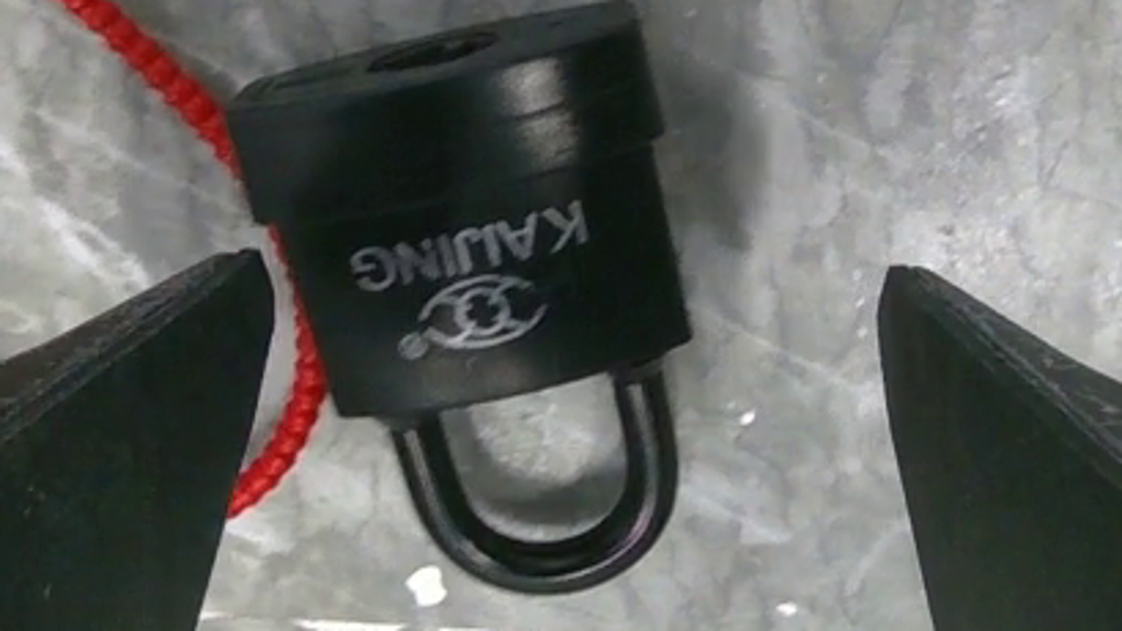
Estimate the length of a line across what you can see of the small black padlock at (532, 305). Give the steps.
Actual span: about 5.0 cm
Edges: (323, 354), (678, 272)
Apparent span = sqrt((678 - 323)^2 + (354 - 272)^2) = 364 px
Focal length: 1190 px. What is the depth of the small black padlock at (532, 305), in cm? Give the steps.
Distance from the camera = focal length * actual span / apparent span = 1190 * 5.0 / 364 = 16.3 cm
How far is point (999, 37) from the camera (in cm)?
18.1
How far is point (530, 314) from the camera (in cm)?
16.0
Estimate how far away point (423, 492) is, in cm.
17.8
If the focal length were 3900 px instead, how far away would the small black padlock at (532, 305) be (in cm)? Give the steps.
Distance from the camera = focal length * actual span / apparent span = 3900 * 5.0 / 364 = 53.6 cm
